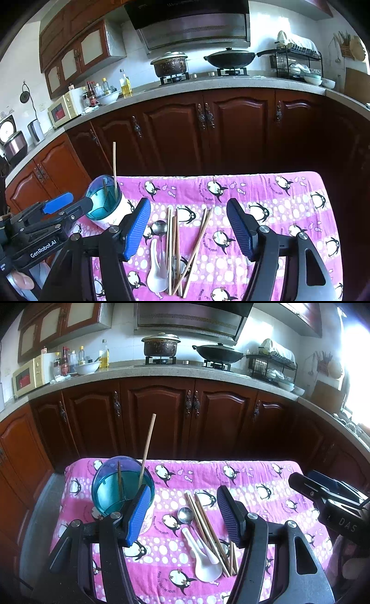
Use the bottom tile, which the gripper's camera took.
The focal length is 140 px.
Q1. which of the white spoon at (203,562) and the dish rack at (273,361) does the camera see from farther away
Answer in JSON.
A1. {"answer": "dish rack"}

Q2. Not the pixel distance, the real one: how far is the pink penguin cloth at (254,484) from the white spoon at (203,562)? Report lengths in mm. Answer in JSON.
A2. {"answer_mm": 278}

Q3. I need the width of the metal spoon at (185,515). Report lengths in mm. Answer in JSON.
A3. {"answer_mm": 41}

